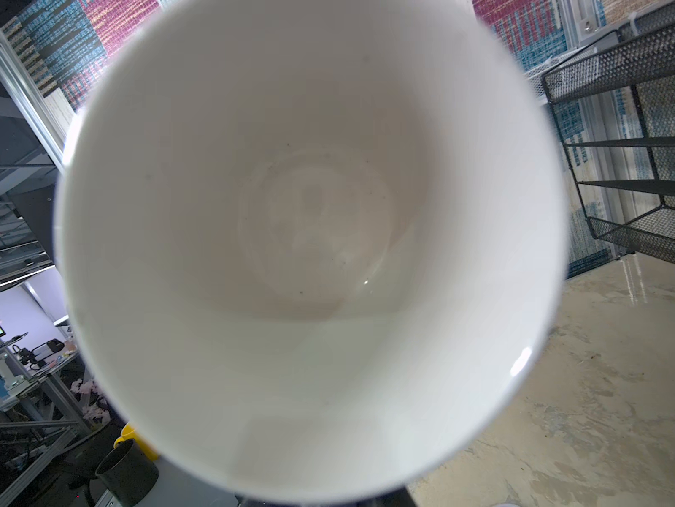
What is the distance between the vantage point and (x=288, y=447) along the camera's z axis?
0.235 feet

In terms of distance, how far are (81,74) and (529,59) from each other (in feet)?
2.956

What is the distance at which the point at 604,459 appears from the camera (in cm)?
33.8

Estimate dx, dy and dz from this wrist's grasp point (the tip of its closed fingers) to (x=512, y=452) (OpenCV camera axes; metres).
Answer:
(0.232, 0.195, 0.289)

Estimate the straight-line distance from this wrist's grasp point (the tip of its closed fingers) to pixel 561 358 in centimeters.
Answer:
52.9

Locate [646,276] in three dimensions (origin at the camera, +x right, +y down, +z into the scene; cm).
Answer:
(55.3, 3.8, 53.1)

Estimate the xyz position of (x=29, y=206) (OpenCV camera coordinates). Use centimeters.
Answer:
(-73.6, -10.4, 65.3)

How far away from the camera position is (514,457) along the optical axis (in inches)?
14.87

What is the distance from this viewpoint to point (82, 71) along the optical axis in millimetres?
565

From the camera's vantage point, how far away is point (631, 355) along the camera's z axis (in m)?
0.423

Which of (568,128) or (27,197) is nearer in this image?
(568,128)

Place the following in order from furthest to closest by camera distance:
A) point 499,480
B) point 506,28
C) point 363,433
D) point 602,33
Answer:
point 506,28 → point 602,33 → point 499,480 → point 363,433

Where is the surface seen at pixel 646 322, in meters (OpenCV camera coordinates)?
(0.476, 0.099, 0.457)

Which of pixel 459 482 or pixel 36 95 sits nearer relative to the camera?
pixel 459 482

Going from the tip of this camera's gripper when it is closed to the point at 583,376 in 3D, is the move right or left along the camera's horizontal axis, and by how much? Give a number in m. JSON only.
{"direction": "right", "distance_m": 0.361}

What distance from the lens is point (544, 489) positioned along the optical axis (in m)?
0.338

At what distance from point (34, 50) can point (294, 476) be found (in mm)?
896

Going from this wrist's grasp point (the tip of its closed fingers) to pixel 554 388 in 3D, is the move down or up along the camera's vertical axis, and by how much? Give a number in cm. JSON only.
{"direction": "down", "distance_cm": 13.6}

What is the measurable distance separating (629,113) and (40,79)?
113.6 centimetres

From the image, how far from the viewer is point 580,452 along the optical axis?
353 mm

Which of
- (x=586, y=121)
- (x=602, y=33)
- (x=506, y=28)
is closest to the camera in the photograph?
(x=602, y=33)

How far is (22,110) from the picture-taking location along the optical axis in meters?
0.567

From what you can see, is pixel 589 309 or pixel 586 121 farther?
pixel 586 121

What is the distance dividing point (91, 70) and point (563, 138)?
3.220 ft

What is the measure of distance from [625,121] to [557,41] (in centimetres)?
18.6

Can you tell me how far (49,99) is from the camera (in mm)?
578

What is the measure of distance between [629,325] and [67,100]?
1.113 m
